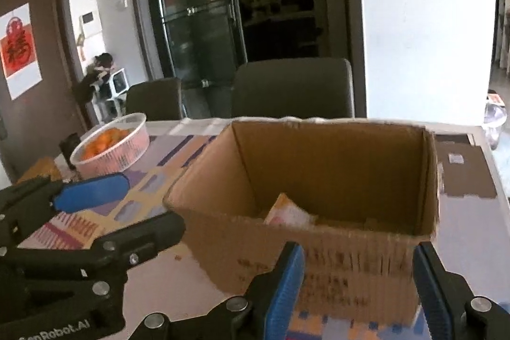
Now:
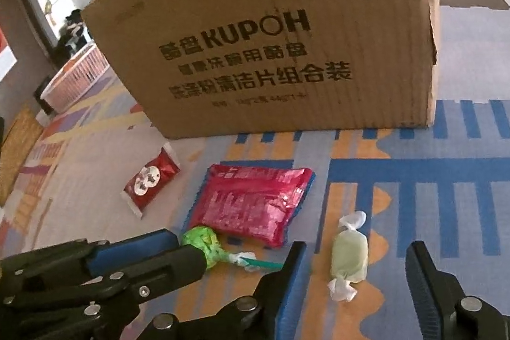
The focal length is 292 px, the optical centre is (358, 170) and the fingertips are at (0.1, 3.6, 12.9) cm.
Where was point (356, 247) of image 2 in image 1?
out of view
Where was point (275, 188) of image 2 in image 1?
out of view
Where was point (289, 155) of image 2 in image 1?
[318, 332]
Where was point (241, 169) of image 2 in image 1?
out of view
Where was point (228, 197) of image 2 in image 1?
out of view
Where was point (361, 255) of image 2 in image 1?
out of view
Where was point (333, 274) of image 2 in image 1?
out of view
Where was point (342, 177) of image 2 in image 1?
out of view
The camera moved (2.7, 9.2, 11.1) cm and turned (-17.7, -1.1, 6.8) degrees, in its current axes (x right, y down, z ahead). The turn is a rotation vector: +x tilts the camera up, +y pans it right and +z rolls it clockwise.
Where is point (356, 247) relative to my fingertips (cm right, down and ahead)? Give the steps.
In image 1: out of view, so can't triangulate
Estimated depth ≈ 13.8 cm
Right of the camera ≈ -0.1 cm
Down from the camera ≈ 3.8 cm
Offset = (right, down, depth) - fingertips = (-0.1, 3.8, 13.8) - (0.1, 3.6, 12.9) = (-0.2, 0.2, 0.9) cm
Between the fingers? maybe
